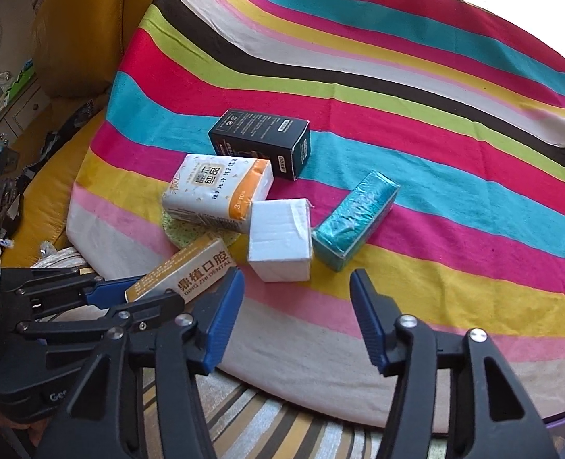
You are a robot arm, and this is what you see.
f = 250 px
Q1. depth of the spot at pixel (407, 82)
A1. It's roughly 27.8 cm from the lens.

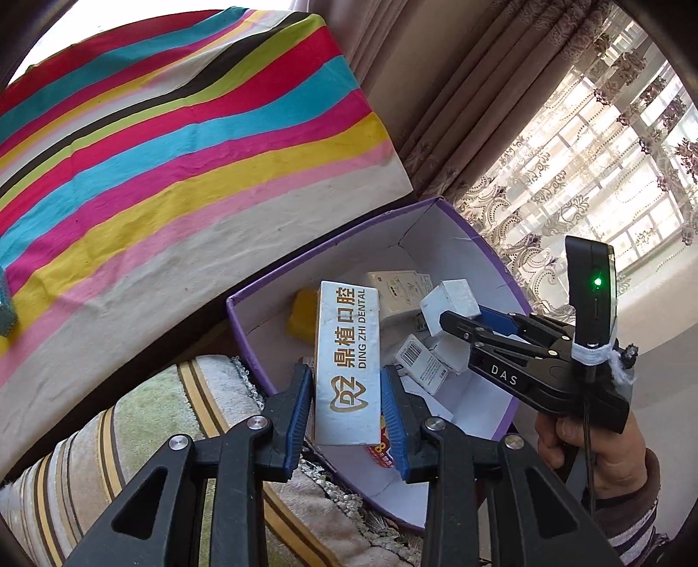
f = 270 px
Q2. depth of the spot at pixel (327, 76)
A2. It's roughly 27.8 cm from the lens.

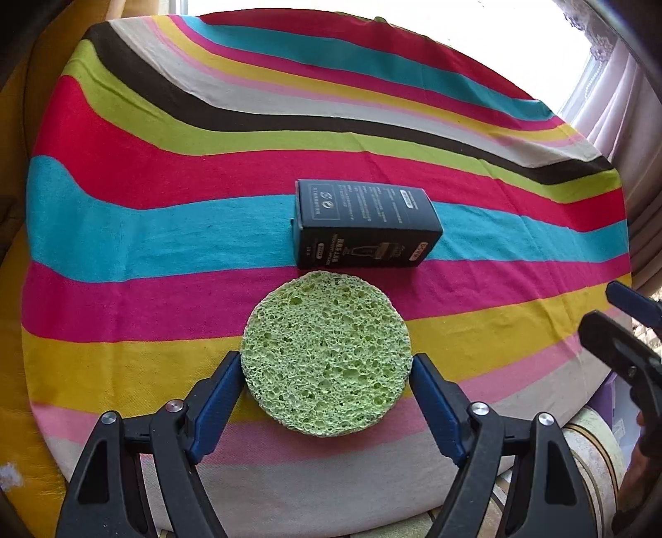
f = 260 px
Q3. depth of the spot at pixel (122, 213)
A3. It's roughly 14.4 cm from the lens.

